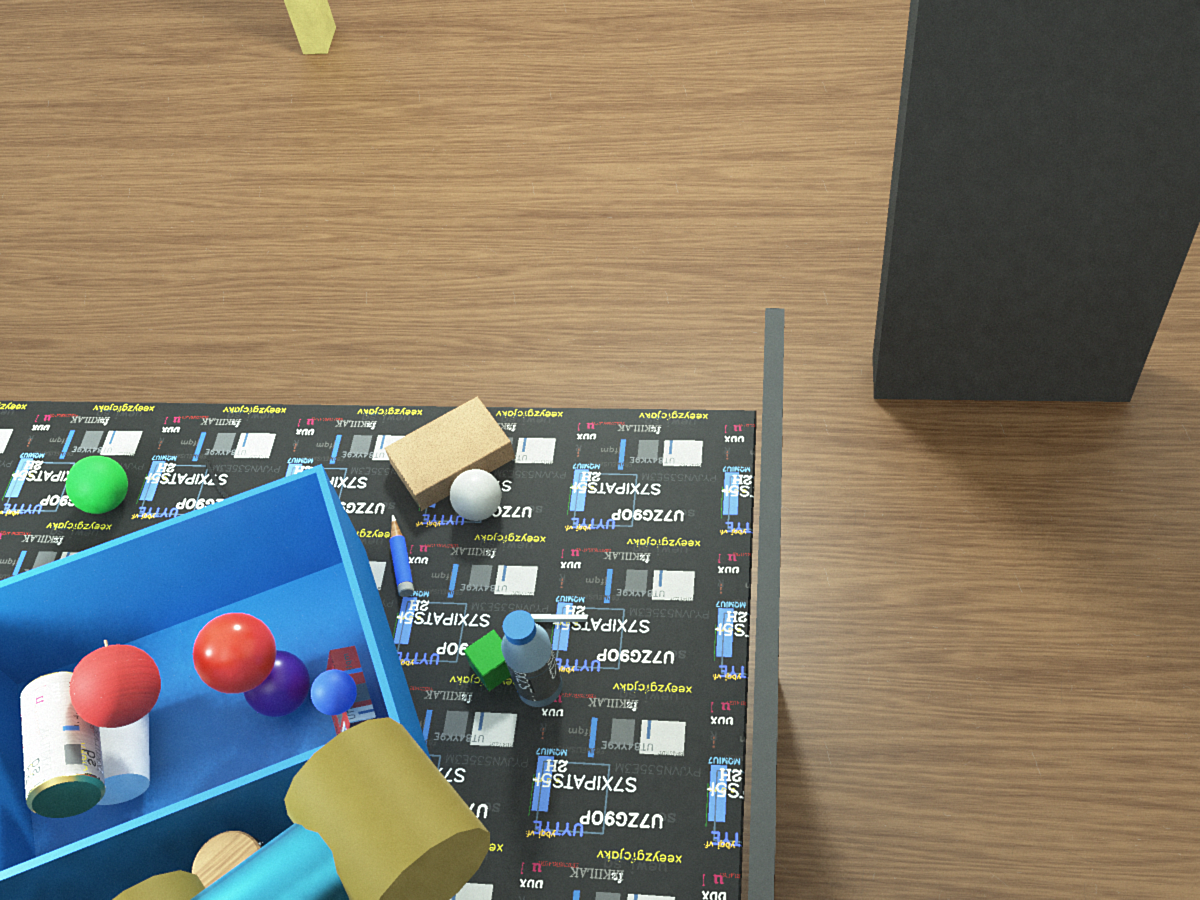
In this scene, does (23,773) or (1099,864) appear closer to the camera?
(23,773)

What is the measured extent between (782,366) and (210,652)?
624 mm

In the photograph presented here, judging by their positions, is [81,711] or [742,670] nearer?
[81,711]

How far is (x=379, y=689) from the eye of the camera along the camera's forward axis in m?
1.317

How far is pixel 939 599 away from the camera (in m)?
2.130

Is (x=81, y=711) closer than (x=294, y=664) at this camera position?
Yes

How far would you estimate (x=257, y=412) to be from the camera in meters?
1.549

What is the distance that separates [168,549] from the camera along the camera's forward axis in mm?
1285

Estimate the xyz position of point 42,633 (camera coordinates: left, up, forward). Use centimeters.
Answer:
(57.5, -18.9, 131.6)

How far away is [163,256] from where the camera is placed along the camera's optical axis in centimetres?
279.9

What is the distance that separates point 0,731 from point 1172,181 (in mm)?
1701

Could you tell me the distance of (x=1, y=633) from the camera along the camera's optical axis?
1292mm

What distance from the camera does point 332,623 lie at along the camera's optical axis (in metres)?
1.367

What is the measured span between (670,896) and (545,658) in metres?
0.245

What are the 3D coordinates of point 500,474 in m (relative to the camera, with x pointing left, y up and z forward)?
(0.114, -0.028, 1.458)

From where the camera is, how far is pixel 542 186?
2797 millimetres

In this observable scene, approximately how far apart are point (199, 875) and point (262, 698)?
21.7cm
